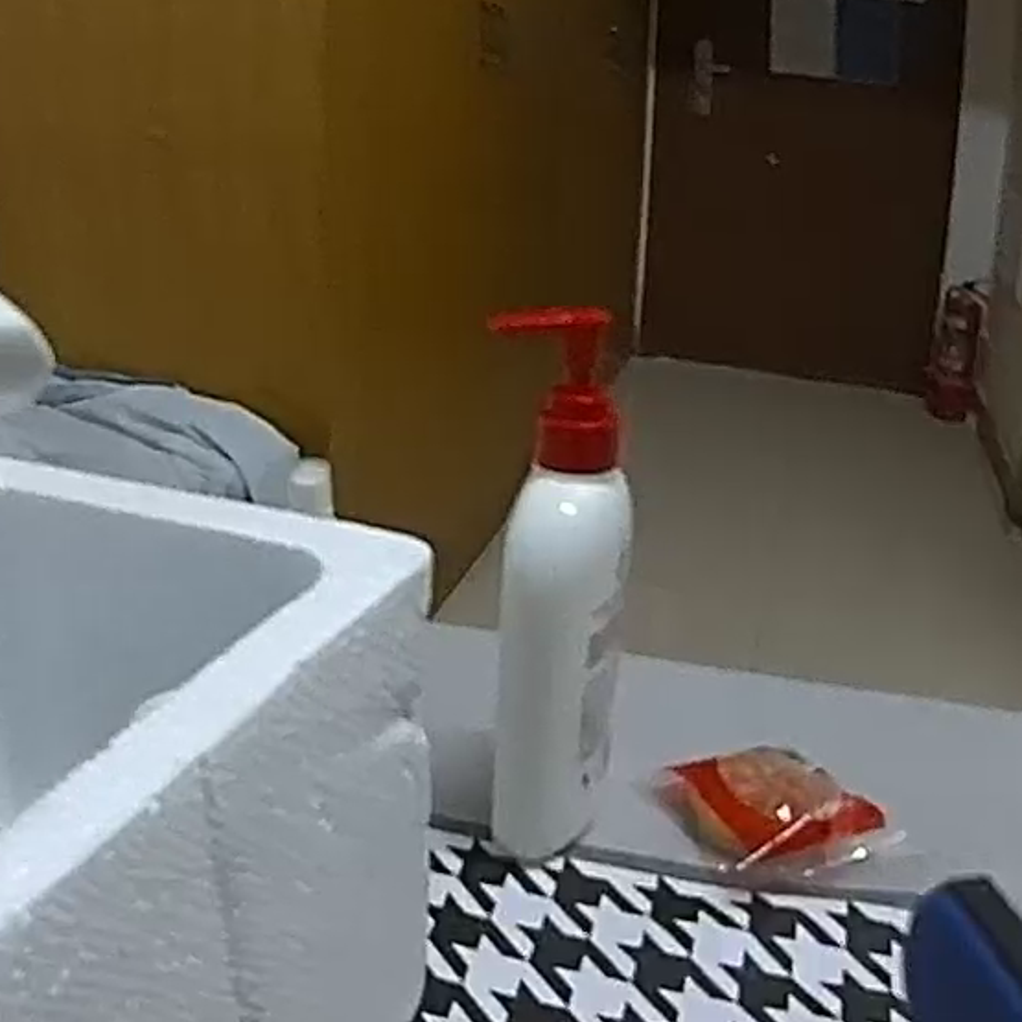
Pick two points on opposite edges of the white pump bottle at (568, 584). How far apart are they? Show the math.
Real span ≈ 4.3 cm
Endpoints: (500, 584), (626, 584)
Span in the image = 626 − 500 = 126 px
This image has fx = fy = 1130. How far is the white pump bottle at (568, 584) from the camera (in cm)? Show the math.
Distance from the camera = focal length × real span ÷ span in the image = 1130 × 4.3 ÷ 126 = 38.6 cm
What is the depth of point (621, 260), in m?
3.473
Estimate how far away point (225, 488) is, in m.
1.417
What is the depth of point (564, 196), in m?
2.653
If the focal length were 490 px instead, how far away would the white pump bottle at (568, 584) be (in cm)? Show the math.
Distance from the camera = focal length × real span ÷ span in the image = 490 × 4.3 ÷ 126 = 16.7 cm
